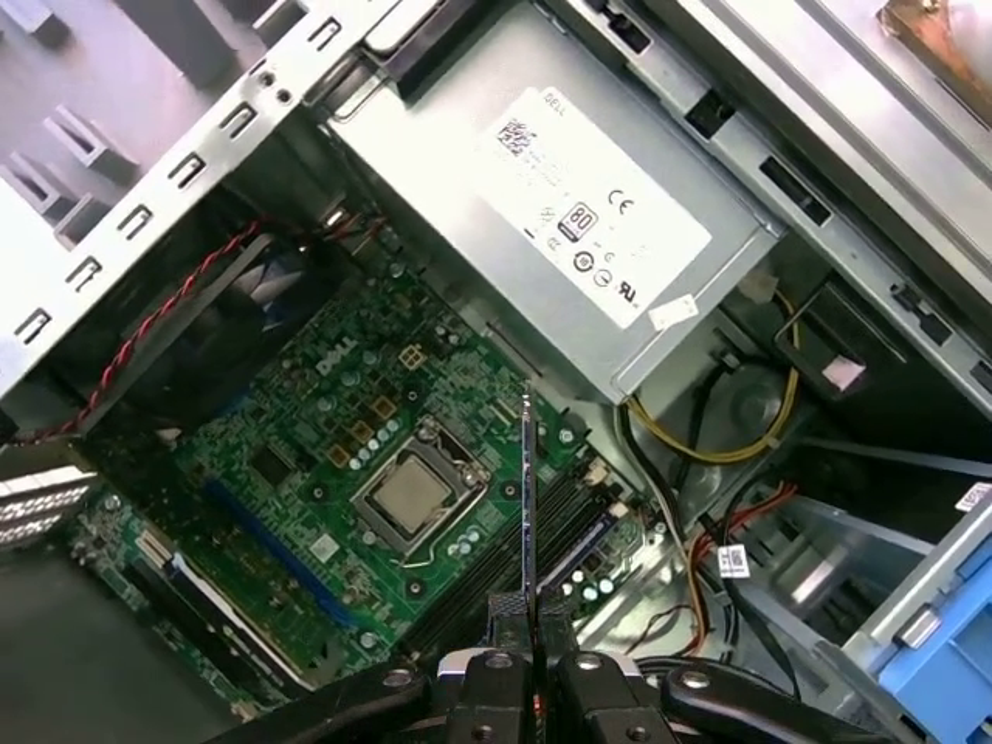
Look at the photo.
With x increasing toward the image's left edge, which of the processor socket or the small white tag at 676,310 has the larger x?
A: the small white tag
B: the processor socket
B
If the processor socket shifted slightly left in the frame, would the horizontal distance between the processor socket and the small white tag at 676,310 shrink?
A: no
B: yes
A
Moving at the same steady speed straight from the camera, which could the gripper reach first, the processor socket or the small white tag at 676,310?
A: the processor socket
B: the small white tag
B
